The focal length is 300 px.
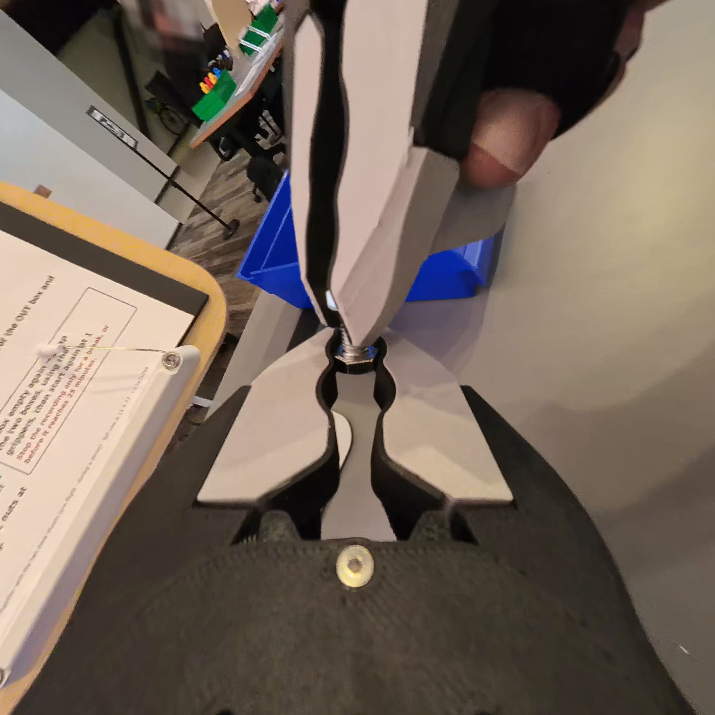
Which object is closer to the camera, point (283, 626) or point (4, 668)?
point (283, 626)

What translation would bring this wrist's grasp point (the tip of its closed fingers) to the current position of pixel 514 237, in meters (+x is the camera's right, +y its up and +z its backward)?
(0.156, 0.108, -0.156)

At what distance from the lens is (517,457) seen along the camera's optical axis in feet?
0.234

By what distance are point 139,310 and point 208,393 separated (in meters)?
1.929

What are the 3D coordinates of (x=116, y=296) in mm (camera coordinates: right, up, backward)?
(-180, 45, -223)

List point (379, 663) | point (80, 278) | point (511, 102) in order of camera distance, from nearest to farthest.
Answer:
point (379, 663) < point (511, 102) < point (80, 278)

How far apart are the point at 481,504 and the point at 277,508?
0.043 meters

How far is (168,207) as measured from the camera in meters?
4.616

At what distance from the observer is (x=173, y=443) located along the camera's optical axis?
6.009 ft

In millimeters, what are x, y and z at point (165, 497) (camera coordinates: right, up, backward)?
(-40, -29, -63)

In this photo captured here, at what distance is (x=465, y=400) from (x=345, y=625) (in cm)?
6.2

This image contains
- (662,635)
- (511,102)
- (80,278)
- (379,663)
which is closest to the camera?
(379,663)

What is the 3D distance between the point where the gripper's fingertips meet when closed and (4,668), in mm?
260

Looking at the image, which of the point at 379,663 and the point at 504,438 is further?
the point at 504,438

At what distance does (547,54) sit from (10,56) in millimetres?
8223

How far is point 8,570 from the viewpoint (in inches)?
7.20

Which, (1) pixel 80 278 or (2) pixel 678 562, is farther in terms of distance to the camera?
(1) pixel 80 278

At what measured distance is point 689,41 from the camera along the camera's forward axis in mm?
278

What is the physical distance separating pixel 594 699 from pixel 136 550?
2.84 inches

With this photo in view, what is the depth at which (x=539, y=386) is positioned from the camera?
23.2cm

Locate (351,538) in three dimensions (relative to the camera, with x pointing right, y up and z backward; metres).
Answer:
(-0.005, -0.161, -0.267)

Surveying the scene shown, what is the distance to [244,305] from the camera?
218.4 cm

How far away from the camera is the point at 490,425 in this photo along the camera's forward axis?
8.0cm

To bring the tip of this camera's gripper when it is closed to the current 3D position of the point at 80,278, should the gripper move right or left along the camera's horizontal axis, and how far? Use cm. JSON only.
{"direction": "left", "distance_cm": 20.6}

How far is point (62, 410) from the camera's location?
20.4 cm

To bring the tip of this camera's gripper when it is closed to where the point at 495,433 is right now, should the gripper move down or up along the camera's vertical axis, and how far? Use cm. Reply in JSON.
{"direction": "down", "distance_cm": 3.0}

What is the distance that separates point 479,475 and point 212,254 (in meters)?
3.514
